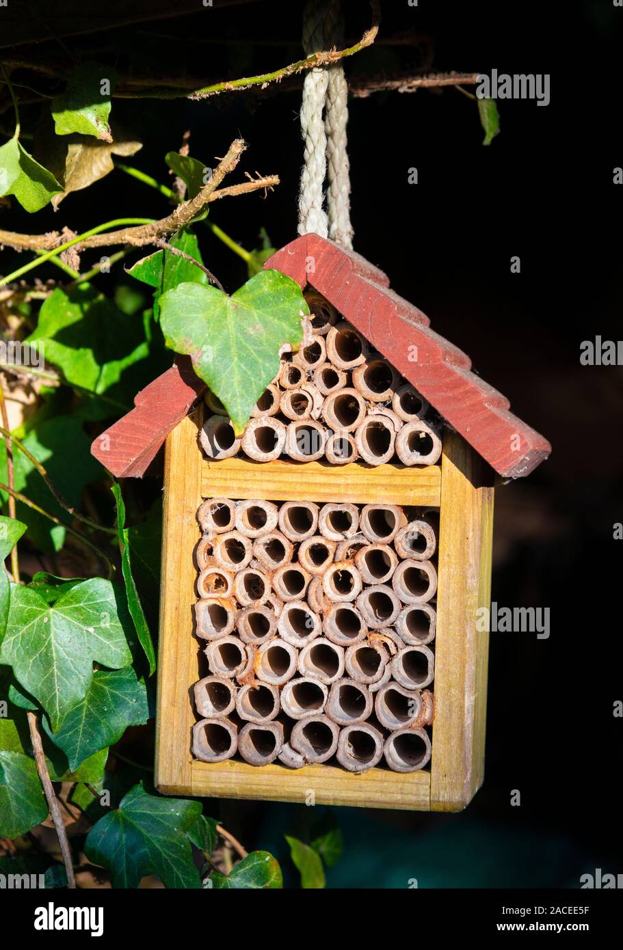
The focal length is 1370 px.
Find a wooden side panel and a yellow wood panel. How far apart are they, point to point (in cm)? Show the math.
Wooden side panel: at (177, 608), depth ≈ 40.3 cm
Yellow wood panel: at (459, 626), depth ≈ 38.3 cm
Difference in the image plane ≈ 8.1 cm
Depth difference = 40.3 − 38.3 = 2.0 cm
Distance = √(difference in the image plane² + depth difference²) = √(8.1² + 2.0²) = 8.3 cm
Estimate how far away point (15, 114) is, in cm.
45.8
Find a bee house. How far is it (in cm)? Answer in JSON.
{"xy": [326, 558], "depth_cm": 40.2}
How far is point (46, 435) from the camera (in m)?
0.490
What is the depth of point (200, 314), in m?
0.384
